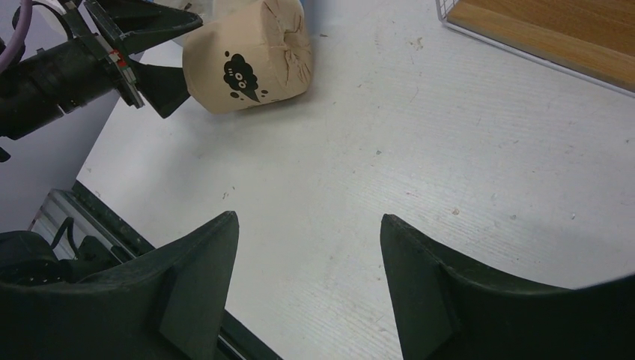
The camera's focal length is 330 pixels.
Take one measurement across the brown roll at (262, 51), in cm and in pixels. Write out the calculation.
Physical size ≈ 14.8 cm
Edges: (184, 69), (309, 41)
Apparent size = √((309 − 184)² + (69 − 41)²) = 128 px
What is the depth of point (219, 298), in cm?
12.0
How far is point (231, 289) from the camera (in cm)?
36.3
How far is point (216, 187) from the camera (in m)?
0.42
